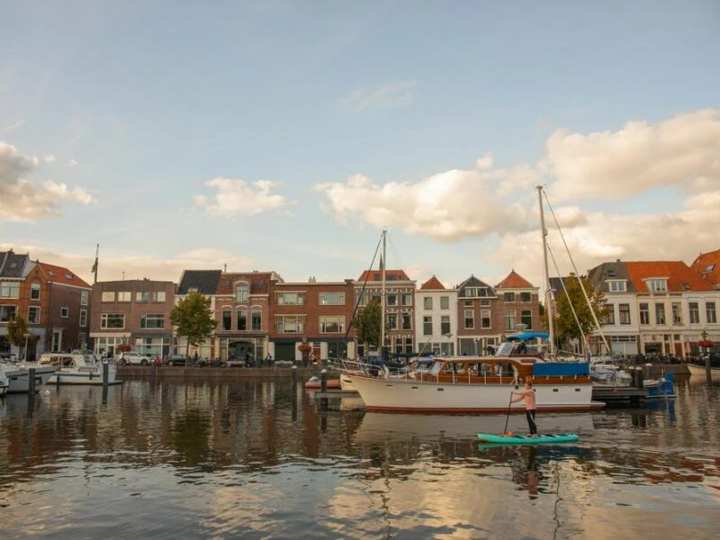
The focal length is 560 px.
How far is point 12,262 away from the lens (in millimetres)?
75562

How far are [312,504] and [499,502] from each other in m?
4.45

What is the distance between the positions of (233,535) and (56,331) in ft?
253

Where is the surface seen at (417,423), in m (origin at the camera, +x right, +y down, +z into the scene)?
(2.73, 7.32, 26.72)

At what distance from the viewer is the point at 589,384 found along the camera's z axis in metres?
30.9

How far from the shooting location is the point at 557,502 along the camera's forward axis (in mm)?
13344

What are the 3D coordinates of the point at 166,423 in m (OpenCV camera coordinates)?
(-9.44, 7.47, 27.25)

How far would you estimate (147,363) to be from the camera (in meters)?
65.7

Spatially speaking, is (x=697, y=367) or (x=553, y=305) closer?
(x=697, y=367)

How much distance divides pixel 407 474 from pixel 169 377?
50.8 m

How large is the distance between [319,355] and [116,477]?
5815 centimetres

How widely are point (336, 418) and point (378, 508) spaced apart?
16.9 m

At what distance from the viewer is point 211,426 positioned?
26.2 metres

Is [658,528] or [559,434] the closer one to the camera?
[658,528]

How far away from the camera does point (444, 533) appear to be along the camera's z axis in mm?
11391

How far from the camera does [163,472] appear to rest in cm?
1672

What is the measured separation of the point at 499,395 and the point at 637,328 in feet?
174

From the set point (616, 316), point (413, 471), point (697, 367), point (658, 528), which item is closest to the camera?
point (658, 528)

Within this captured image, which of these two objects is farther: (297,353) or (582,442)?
(297,353)

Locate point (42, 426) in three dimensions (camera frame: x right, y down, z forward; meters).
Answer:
(-14.98, 7.37, 26.44)

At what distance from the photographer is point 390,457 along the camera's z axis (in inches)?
741

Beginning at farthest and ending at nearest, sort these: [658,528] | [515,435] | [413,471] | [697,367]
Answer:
[697,367] → [515,435] → [413,471] → [658,528]

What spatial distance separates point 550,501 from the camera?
528 inches
